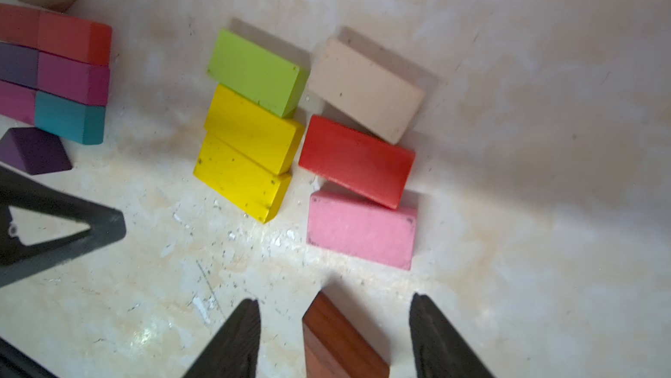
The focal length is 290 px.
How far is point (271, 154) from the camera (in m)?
0.177
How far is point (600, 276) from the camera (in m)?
0.142
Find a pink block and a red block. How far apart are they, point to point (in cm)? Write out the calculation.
Pink block: at (350, 227), depth ≈ 16.5 cm
Red block: at (359, 162), depth ≈ 16.1 cm
Difference across the image ≈ 3.5 cm
Depth difference = 16.5 - 16.1 = 0.4 cm
Total distance = √(difference across the image² + depth difference²) = √(3.5² + 0.4²) = 3.5 cm
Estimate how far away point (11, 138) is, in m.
0.231
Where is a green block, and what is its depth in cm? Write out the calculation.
Position in the image: (247, 68)
Opposite edges: (212, 53), (299, 96)
Size in pixels = √((299 - 212)² + (96 - 53)²) = 97 px
Physical size ≈ 6.2 cm
Depth = focal length × physical size / size in pixels = 290 × 6.2 / 97 = 18.5 cm
